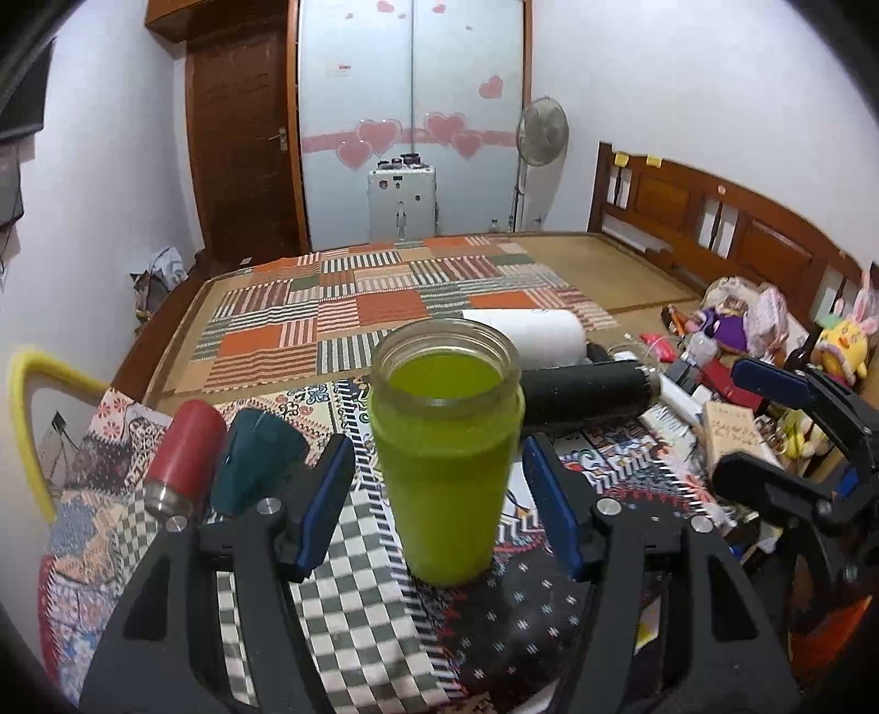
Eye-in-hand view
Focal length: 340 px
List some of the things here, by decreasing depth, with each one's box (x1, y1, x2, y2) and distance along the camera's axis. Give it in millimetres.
- wooden door: [186, 18, 303, 268]; 1838 mm
- white suitcase: [368, 165, 437, 242]; 1666 mm
- black cylinder: [521, 361, 660, 434]; 281 mm
- red bottle: [144, 400, 226, 521]; 203 mm

